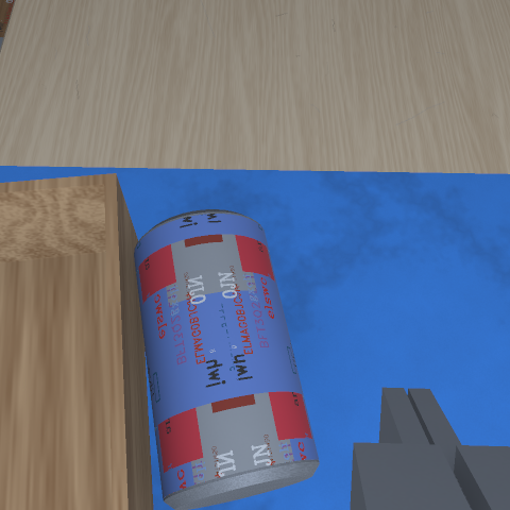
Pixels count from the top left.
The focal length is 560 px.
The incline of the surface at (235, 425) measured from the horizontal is 1°.
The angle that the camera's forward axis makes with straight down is 27°.
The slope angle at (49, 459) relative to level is 0°.
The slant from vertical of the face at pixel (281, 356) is 42°.
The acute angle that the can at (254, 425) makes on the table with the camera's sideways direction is 79°.
